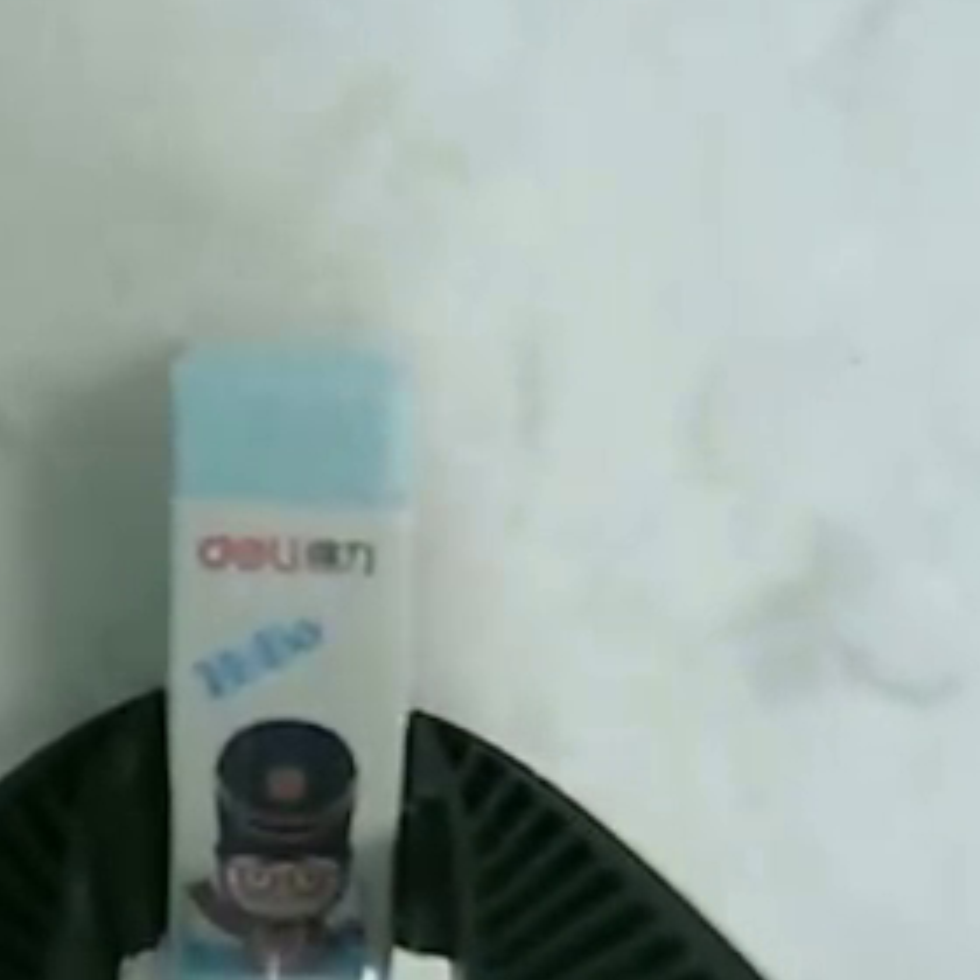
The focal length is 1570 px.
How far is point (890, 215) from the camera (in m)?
0.149
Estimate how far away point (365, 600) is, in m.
0.125
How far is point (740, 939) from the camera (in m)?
0.158
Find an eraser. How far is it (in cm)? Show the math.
Pixel: (292, 435)
Edge pixels: (172, 762), (400, 764)
Size in the image = sqrt((400 - 172)^2 + (764 - 762)^2) = 228 px
Actual size: about 1.8 cm
Depth = focal length * actual size / size in the image = 1570 * 1.8 / 228 = 12.4 cm
